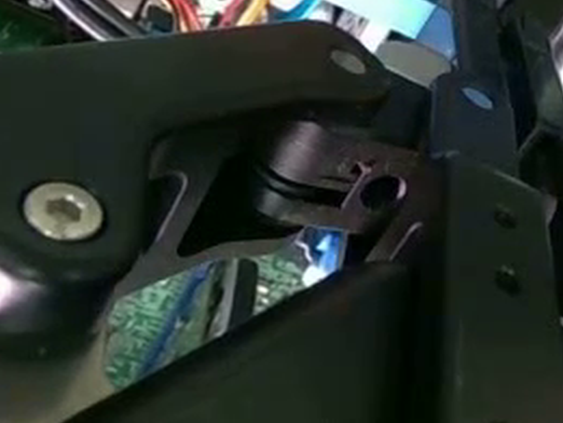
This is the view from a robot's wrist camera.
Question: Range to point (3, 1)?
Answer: 31.3 centimetres

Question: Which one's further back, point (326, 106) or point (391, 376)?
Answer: point (326, 106)

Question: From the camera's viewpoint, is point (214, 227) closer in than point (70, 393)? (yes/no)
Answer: no

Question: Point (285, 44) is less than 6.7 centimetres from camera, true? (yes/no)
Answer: no

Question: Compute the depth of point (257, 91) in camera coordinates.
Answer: 10.0 centimetres

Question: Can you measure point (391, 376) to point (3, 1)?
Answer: 27.3 centimetres

